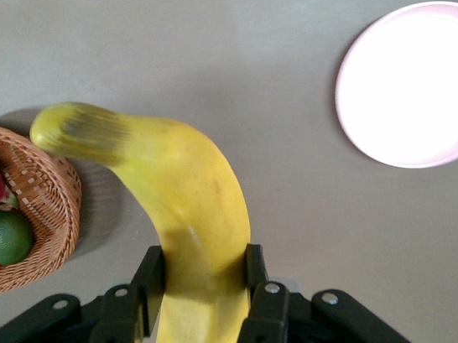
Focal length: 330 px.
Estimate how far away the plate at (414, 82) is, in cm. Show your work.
Physical size ≈ 19.7 cm
Edge pixels: (413, 4), (413, 167)
Size in the image = 167 - 4 = 163 px
Distance = focal length · physical size / size in the image = 330 · 19.7 / 163 = 39.9 cm
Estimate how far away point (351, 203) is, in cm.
45.9
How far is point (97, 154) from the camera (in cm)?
12.1
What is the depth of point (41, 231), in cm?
49.8
